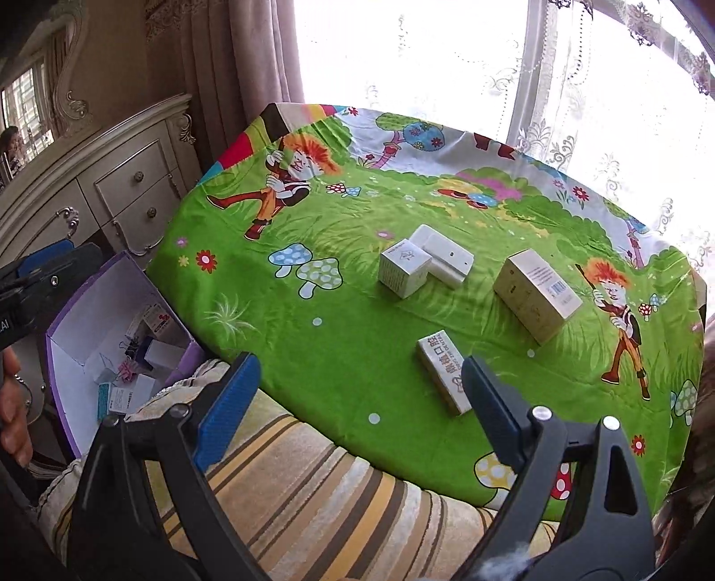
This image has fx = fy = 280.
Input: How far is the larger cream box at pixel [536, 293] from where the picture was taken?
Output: Roughly 24.2 cm
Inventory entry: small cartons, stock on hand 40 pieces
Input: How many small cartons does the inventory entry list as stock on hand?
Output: The entry lists 40 pieces in stock.
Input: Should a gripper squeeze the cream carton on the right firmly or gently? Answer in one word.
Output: Gently
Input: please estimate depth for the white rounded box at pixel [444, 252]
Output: Roughly 31.7 cm
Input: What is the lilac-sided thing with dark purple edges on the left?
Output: It is an open storage box with small items inside.
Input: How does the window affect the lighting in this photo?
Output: Bright daylight makes the window area look washed out.
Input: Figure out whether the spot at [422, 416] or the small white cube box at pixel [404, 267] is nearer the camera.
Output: The spot at [422, 416]
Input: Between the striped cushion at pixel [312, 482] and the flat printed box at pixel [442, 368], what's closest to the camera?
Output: The striped cushion
